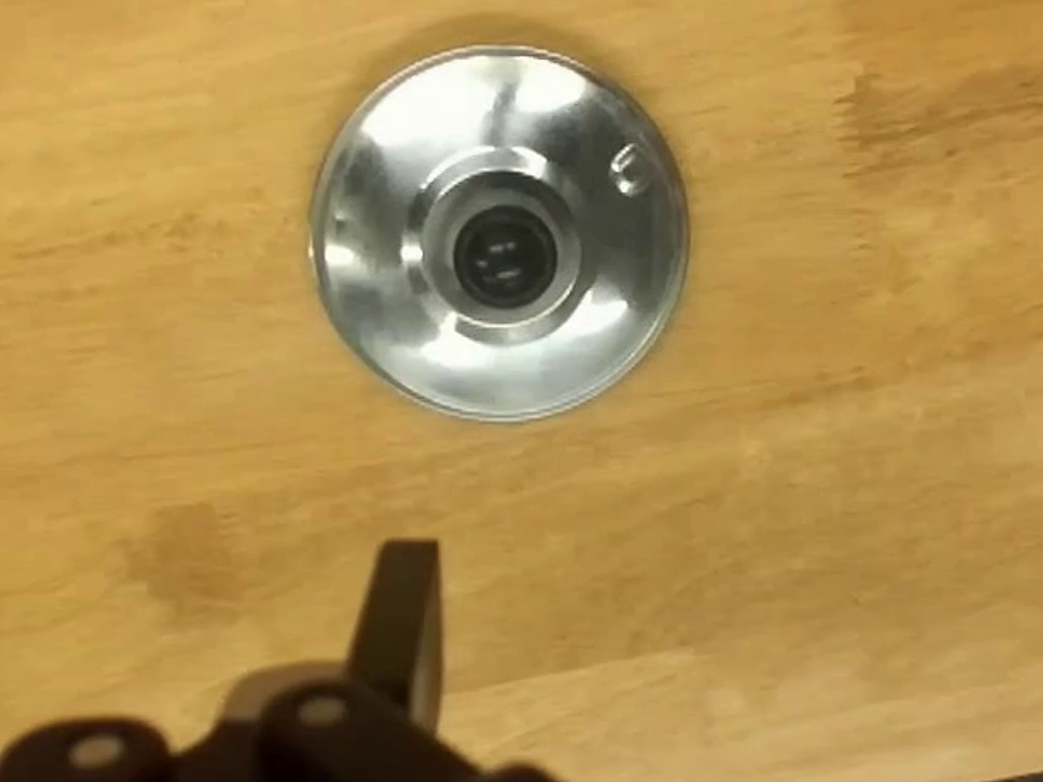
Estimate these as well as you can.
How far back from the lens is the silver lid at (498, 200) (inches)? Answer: 11.7
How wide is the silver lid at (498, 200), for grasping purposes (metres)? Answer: 0.092
